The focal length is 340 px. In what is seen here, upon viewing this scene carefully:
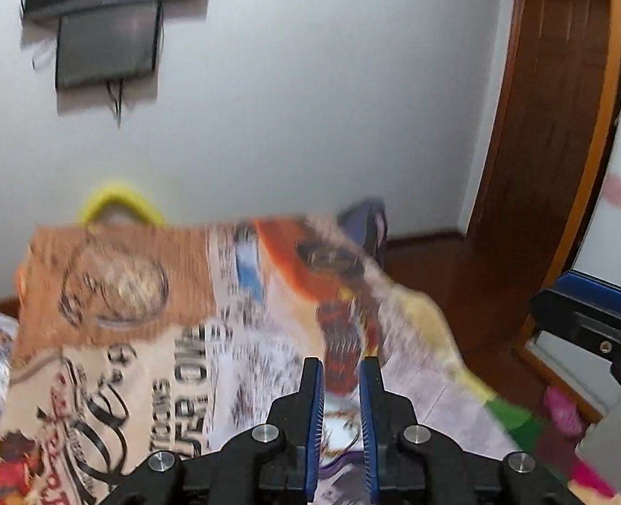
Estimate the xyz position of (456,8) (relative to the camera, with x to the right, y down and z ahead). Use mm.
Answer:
(758, -1396, 1407)

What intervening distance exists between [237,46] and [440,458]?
1437 millimetres

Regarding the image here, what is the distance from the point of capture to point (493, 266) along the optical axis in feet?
6.413

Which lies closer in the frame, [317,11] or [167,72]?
[167,72]

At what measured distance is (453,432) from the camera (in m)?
0.339

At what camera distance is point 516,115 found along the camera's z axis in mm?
1643

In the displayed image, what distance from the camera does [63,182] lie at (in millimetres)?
1081

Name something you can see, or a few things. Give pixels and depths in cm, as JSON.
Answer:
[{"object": "bed cover", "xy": [166, 358], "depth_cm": 38.5}]

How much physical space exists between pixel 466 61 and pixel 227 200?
1551mm

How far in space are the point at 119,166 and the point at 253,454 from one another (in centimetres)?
139.8

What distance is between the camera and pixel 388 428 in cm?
7.7

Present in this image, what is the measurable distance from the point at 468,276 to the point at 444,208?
0.509 metres

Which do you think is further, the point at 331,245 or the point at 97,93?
the point at 97,93

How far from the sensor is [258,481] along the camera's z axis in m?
0.062

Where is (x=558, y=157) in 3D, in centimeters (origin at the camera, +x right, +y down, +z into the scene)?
(131.9, -55.8, 143.9)

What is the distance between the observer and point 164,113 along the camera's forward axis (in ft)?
3.831

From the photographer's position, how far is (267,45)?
1.203m

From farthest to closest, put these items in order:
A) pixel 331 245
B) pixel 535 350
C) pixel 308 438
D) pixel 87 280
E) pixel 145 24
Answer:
1. pixel 535 350
2. pixel 145 24
3. pixel 331 245
4. pixel 87 280
5. pixel 308 438
